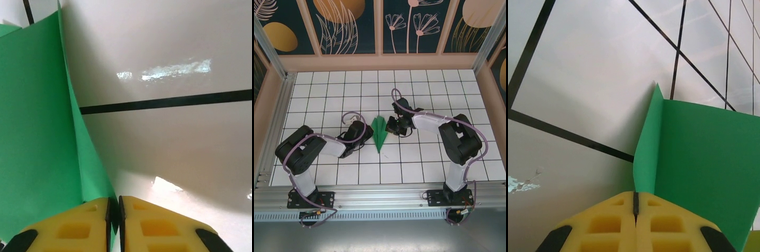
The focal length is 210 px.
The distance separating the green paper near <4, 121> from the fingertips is 6 centimeters.
